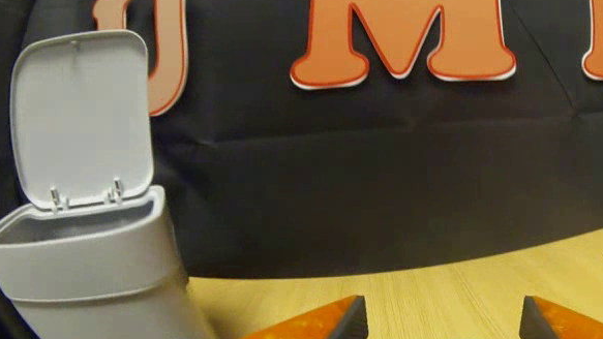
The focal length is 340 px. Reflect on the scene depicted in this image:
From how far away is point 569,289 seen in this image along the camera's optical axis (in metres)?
0.366

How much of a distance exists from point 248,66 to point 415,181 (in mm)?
365

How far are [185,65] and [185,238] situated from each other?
0.370 m

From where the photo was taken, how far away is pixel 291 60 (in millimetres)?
523

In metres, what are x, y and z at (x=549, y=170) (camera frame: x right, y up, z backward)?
(0.467, -0.008, -0.502)

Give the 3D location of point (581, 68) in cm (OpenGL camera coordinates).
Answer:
(50.7, 22.1, -42.6)

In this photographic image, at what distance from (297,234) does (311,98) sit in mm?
276

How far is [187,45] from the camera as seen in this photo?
54.7cm

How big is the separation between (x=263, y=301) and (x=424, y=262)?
12.95 inches

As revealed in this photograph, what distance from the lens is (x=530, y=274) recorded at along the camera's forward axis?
455 mm

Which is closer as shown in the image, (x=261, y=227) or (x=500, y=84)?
(x=500, y=84)

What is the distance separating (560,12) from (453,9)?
22.2 centimetres

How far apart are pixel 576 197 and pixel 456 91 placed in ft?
1.251

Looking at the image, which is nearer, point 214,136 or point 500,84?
point 500,84

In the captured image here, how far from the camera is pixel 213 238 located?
646mm

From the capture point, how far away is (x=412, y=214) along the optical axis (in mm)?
569

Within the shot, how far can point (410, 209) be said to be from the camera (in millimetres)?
566

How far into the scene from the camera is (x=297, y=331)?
0.121m

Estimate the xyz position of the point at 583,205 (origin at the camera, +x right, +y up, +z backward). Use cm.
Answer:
(58.1, -10.3, -50.9)

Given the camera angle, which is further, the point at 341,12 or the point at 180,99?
the point at 180,99

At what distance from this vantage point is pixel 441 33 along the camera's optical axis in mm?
466
